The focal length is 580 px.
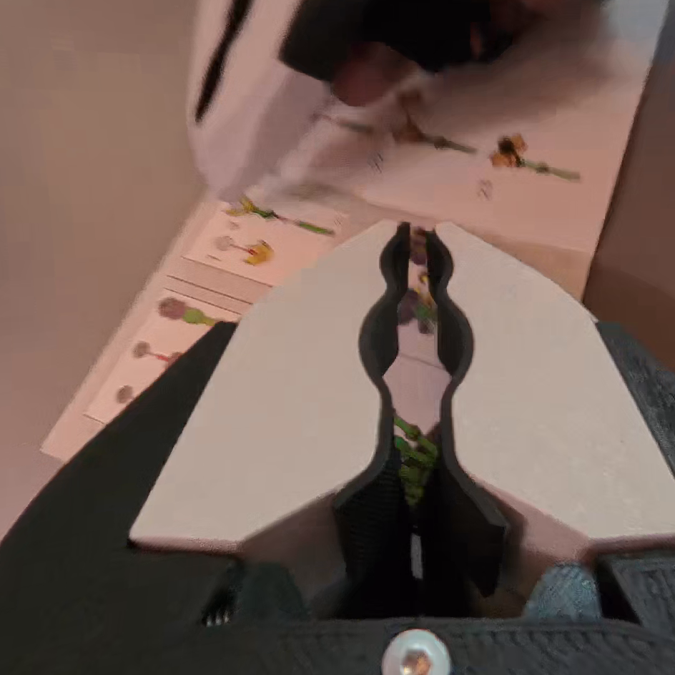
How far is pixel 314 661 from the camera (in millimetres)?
54

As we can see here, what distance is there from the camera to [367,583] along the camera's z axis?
0.498 feet

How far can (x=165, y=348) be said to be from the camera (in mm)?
186

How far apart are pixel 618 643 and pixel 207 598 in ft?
0.130

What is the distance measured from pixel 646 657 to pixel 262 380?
0.057 meters

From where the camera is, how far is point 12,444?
0.191 meters

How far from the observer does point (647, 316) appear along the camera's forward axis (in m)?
0.149

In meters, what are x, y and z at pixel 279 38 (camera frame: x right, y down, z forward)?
(-0.013, -0.068, 0.126)

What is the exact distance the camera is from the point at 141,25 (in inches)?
8.85

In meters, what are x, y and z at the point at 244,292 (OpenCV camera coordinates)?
(-0.027, -0.015, 0.184)

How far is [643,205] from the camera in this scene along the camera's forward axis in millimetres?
156

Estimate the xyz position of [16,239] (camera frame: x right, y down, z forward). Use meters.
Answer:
(-0.107, -0.036, 0.212)

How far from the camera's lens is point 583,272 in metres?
0.157

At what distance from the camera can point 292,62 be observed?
127 millimetres
